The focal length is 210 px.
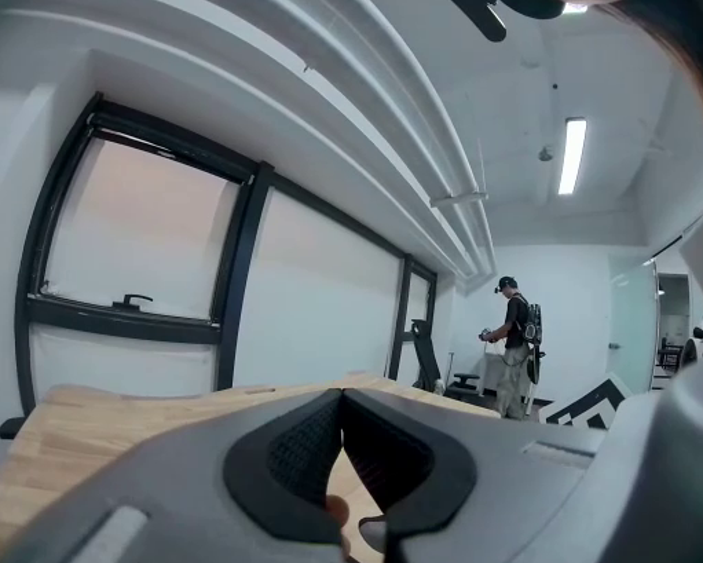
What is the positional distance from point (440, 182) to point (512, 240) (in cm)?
279.9

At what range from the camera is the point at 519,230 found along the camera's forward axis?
301.6 centimetres

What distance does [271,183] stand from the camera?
3.482 feet

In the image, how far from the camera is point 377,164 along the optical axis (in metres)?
1.245

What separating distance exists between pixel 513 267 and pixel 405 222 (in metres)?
2.636

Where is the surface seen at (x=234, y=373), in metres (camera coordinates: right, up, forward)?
(-0.601, -0.476, 0.922)

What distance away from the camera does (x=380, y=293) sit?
1923 mm

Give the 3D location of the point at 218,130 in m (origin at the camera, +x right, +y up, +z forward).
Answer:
(-0.594, 0.697, 0.720)

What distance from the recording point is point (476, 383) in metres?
2.756

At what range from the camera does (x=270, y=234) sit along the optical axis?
3.592ft

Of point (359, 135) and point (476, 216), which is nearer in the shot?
point (359, 135)

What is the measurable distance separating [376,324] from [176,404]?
1.631 m

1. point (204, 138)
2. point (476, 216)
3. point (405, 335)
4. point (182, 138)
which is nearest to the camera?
point (182, 138)

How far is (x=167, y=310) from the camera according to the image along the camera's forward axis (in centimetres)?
72.6

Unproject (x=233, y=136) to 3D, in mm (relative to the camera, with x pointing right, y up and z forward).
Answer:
(-542, 683, 776)

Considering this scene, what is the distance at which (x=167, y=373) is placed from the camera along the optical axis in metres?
0.688

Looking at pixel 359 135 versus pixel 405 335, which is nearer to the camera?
pixel 359 135

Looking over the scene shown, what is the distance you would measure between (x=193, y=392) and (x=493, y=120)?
3444 millimetres

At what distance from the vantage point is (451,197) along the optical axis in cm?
140.0

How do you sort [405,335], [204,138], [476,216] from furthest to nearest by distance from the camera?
[405,335]
[476,216]
[204,138]

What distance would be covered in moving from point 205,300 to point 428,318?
2646 millimetres

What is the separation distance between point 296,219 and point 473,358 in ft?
10.812
